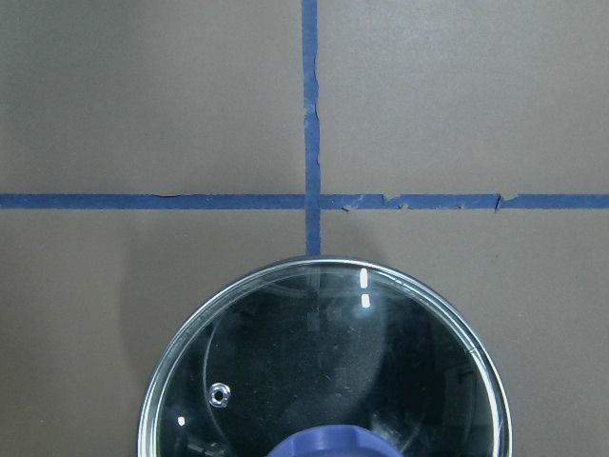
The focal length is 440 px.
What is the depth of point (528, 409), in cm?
30.4
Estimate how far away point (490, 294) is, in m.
0.301
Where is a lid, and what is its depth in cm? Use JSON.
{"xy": [335, 368], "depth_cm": 25.9}
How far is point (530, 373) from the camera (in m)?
0.304
